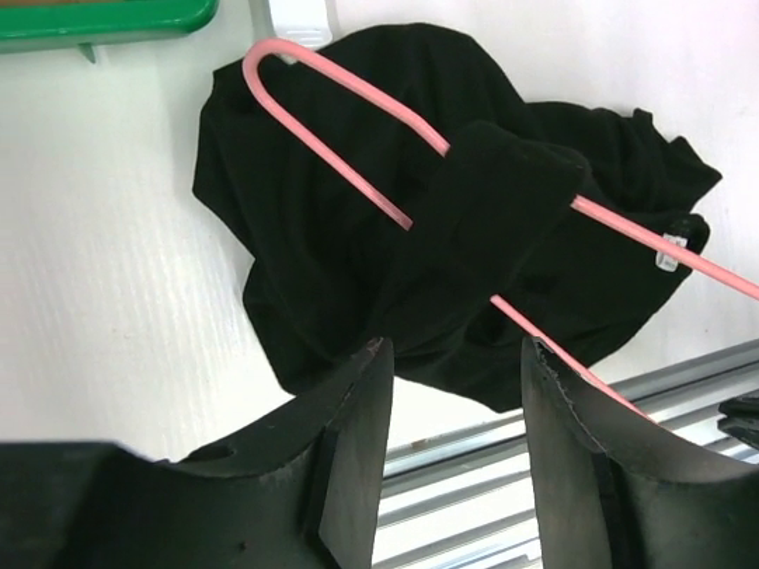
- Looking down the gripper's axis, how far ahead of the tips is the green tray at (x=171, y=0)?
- about 151 millimetres
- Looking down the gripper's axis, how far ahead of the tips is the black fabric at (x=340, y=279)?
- about 100 millimetres
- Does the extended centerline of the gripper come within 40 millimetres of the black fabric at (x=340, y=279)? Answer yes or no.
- no
